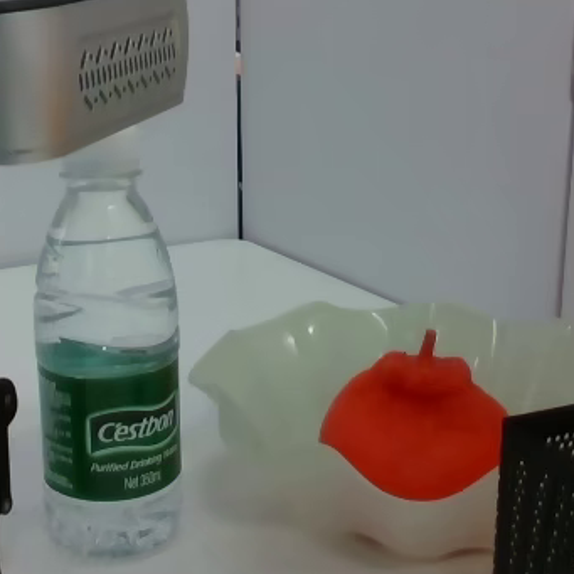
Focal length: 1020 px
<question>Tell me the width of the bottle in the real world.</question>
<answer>5.7 centimeters.</answer>
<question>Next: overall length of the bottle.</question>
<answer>15.9 centimeters.</answer>
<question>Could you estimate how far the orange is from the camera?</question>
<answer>42.8 centimeters.</answer>
